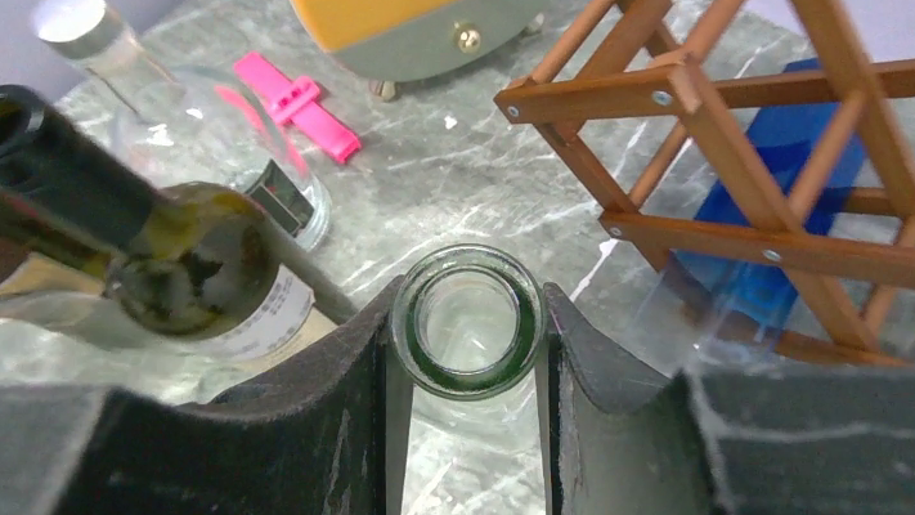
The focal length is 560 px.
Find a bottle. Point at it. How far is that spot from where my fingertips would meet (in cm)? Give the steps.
Where the fingertips would meet: pixel (480, 295), depth ≈ 14.9 cm
Bottle: pixel (189, 115), depth ≈ 32.6 cm
Forward = object depth - fingertip depth = 32.6 - 14.9 = 17.7 cm
Right of the fingertips ≈ -17.7 cm
Down from the fingertips ≈ -8.3 cm
Straight-line distance = √(forward² + right² + down²) = √(17.7² + (-17.7)² + (-8.3)²) = 26.4 cm
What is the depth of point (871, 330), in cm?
31.9
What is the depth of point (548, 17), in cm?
54.2
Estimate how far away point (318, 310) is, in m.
0.309
